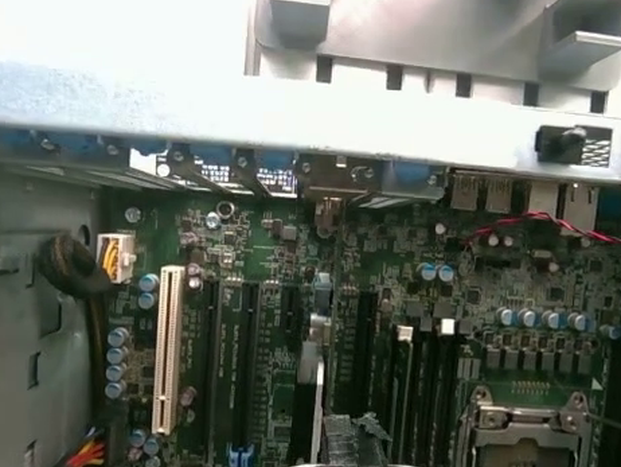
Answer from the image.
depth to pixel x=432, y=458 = 0.280 metres
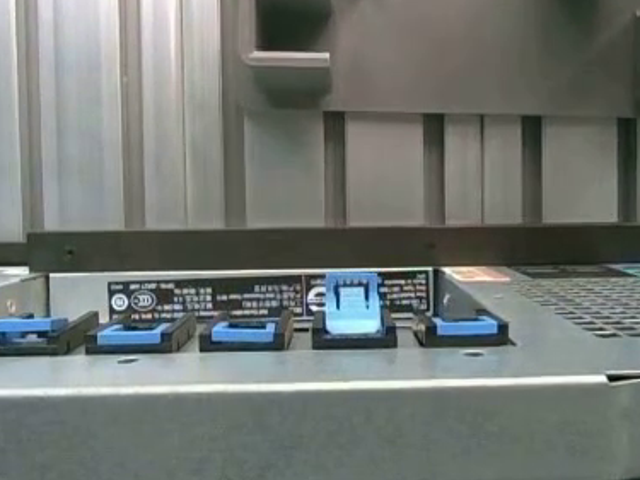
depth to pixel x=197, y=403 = 0.101 metres
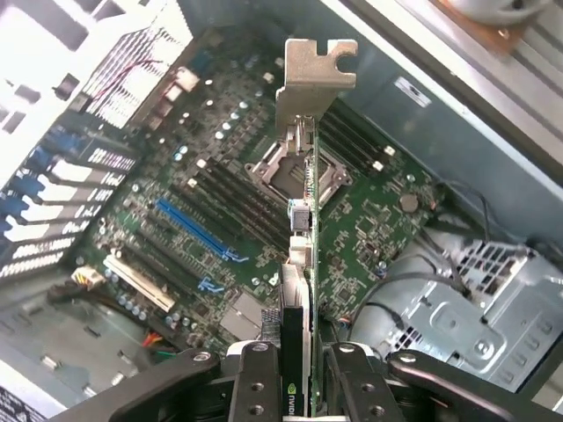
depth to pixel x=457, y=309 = 0.306 metres
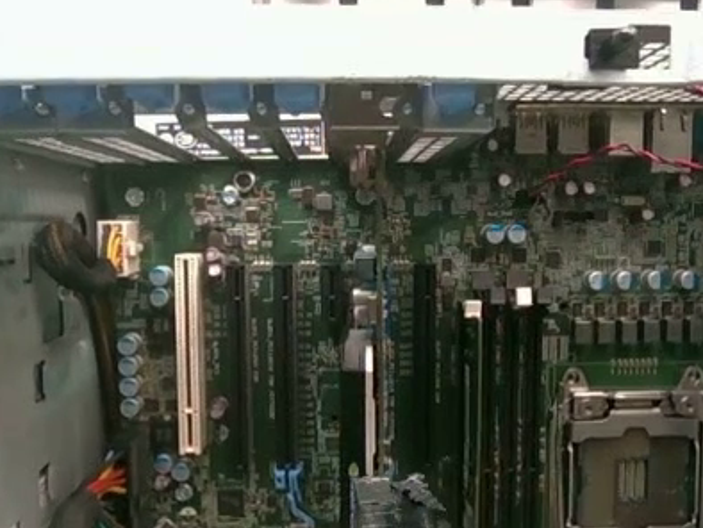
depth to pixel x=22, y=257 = 0.239 metres
